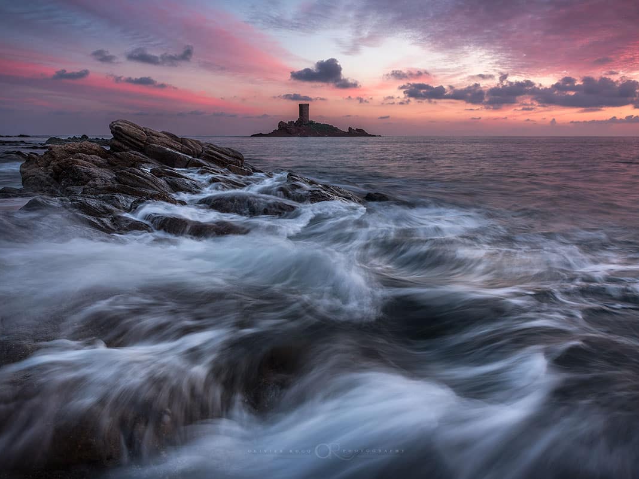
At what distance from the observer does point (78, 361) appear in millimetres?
2952

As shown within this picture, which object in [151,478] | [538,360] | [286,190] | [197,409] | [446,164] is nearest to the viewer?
[151,478]

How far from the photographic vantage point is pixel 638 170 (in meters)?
24.6

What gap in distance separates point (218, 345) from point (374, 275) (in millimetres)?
3380

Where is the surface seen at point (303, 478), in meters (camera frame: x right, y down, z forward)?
(-0.10, 1.48, 2.36)

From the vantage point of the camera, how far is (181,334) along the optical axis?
3810mm

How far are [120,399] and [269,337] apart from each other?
154cm

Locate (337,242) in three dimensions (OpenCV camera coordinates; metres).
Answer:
(0.40, 0.07, 8.49)

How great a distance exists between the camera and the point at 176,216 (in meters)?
7.96

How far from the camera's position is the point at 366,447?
2585 millimetres

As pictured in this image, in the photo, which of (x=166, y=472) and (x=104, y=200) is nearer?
(x=166, y=472)

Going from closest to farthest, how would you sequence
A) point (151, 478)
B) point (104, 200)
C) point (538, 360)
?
point (151, 478) → point (538, 360) → point (104, 200)

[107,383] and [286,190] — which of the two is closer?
[107,383]

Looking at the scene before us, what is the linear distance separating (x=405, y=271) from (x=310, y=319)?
3033 mm

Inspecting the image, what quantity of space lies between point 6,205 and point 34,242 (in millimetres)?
4779

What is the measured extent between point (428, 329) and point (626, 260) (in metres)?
5.41

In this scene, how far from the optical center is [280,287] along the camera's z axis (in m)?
5.55

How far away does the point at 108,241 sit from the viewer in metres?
6.28

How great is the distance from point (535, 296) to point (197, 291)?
466 centimetres

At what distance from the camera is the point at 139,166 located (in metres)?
14.7

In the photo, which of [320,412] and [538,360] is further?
[538,360]

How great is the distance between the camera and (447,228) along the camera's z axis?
10079 millimetres

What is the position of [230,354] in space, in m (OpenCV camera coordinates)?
(-0.81, 1.05, 3.48)
